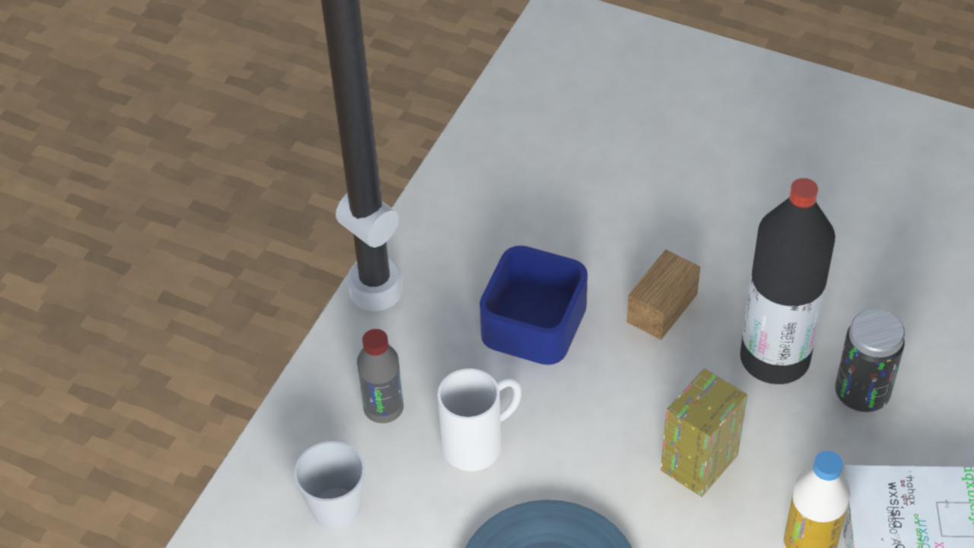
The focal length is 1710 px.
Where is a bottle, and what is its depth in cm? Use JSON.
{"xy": [787, 287], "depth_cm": 196.5}
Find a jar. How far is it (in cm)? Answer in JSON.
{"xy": [870, 360], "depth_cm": 199.7}
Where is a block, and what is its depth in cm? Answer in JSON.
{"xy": [663, 294], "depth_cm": 213.3}
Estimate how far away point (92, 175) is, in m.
3.302
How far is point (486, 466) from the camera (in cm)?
204.3
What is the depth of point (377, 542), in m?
1.983
